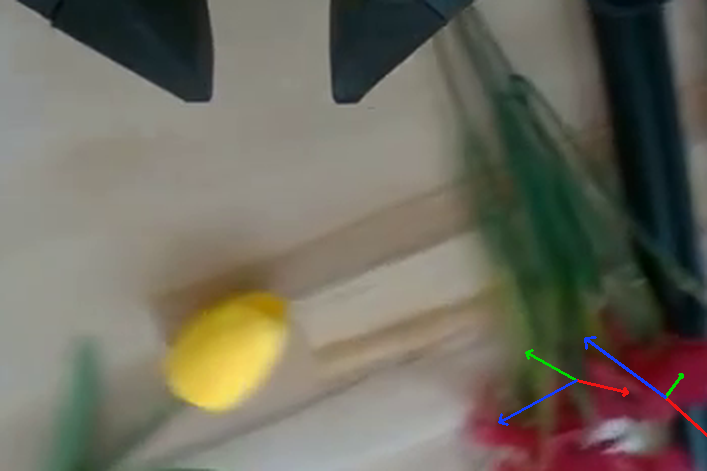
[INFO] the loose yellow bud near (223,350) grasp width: 4.9 centimeters
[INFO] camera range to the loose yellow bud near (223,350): 22.6 centimeters
